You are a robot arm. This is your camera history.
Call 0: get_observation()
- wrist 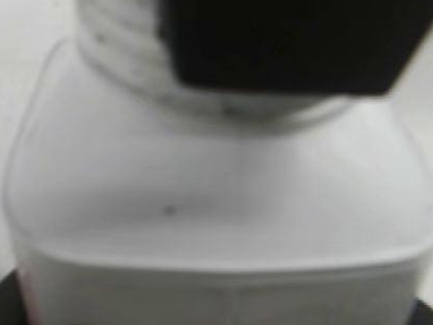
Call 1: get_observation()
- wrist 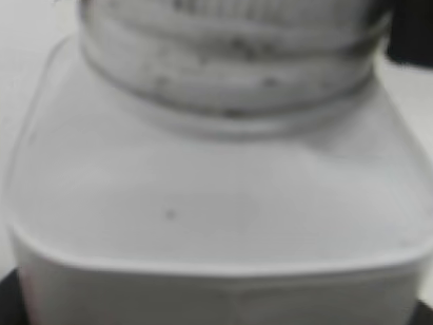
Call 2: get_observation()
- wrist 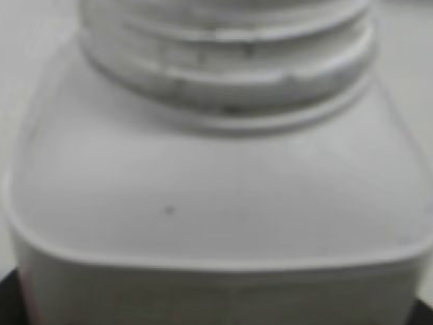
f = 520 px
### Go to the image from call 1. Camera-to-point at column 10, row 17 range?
11 in

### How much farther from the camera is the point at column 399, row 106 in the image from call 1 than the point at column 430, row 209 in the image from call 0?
2 in

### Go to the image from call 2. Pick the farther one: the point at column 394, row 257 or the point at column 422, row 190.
the point at column 422, row 190

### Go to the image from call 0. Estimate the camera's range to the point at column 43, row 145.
8 in

